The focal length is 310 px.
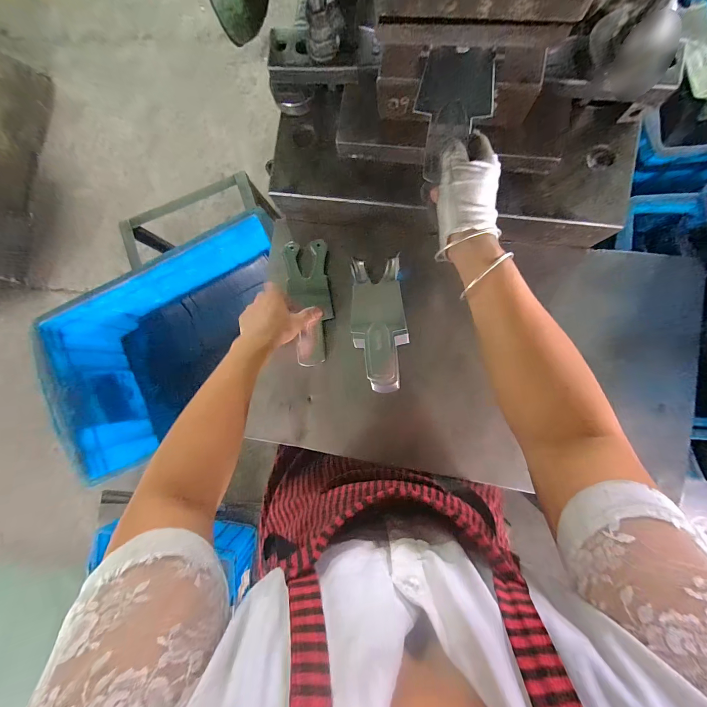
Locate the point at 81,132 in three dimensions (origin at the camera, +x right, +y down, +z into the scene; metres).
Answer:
(-1.132, -0.919, 1.271)

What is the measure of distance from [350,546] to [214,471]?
0.149 m

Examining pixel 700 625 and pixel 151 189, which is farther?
pixel 151 189

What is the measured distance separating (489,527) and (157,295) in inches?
27.08

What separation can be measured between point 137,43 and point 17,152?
72.4cm

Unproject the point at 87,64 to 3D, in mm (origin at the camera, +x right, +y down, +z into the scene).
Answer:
(-1048, -1138, 1201)

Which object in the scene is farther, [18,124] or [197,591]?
[18,124]

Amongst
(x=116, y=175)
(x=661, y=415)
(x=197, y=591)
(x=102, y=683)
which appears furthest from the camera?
(x=116, y=175)

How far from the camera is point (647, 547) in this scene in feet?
0.590

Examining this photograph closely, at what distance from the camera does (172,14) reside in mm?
1385

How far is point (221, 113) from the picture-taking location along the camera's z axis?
134.2 centimetres

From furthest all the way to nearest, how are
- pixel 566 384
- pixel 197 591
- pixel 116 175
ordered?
1. pixel 116 175
2. pixel 566 384
3. pixel 197 591

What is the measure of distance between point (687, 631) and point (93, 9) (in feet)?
8.184

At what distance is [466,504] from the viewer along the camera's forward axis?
391mm

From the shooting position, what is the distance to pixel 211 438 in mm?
301

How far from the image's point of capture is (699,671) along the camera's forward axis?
139 millimetres

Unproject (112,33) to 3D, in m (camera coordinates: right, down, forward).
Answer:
(-1.097, -1.457, 1.389)

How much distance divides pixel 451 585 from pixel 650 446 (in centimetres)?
37.7

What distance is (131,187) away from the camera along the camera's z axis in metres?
1.301

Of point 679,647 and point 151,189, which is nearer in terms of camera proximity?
point 679,647

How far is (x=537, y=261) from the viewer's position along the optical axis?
1.485 feet

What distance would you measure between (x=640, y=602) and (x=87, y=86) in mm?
2021

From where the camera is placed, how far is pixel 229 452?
0.320m
